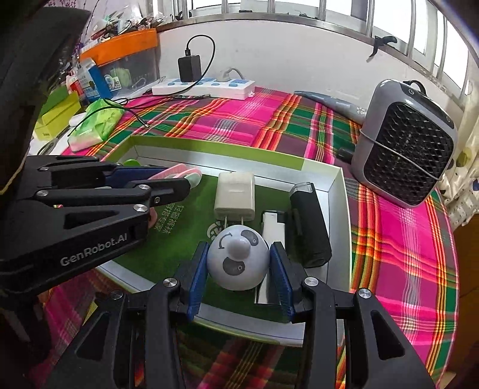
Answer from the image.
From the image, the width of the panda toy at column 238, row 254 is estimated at 0.038 m.
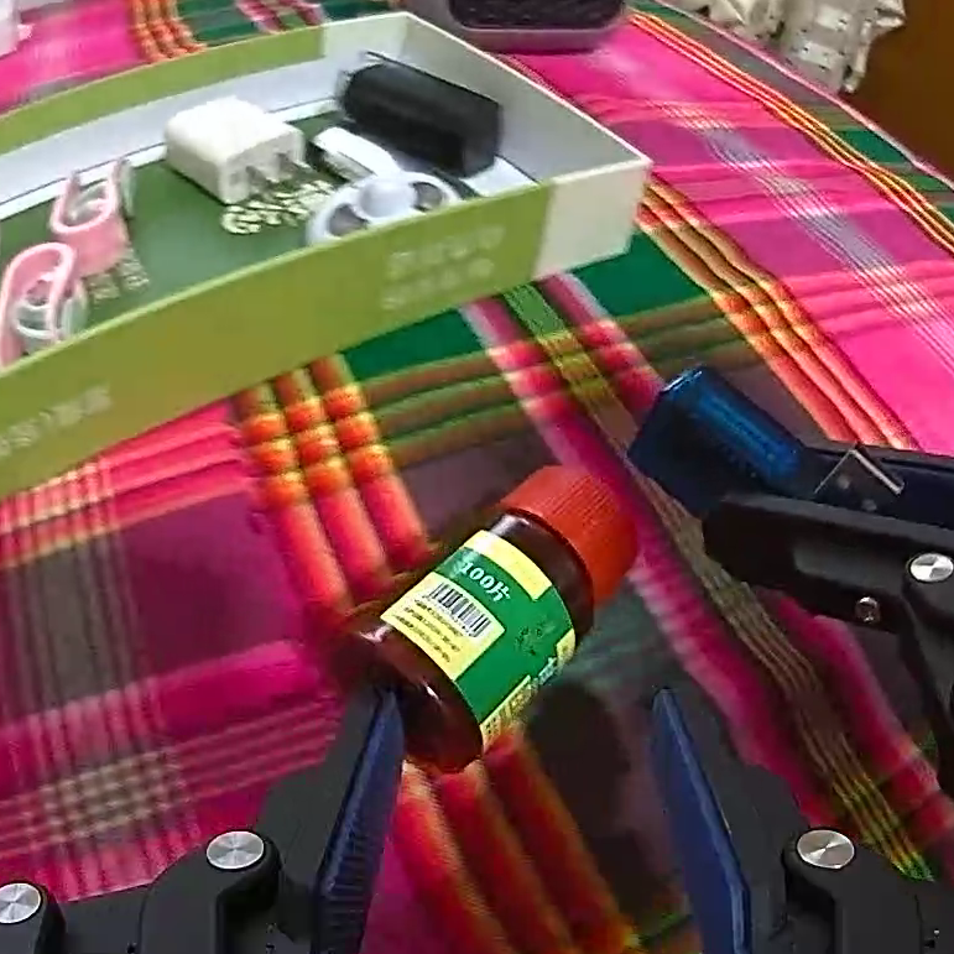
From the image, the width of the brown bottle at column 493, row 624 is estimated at 0.025 m.
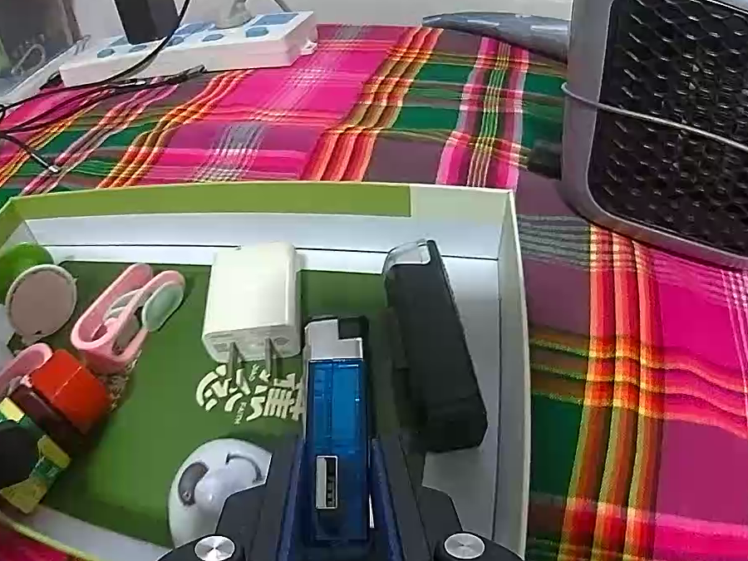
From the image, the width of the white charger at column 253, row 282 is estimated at 0.032 m.
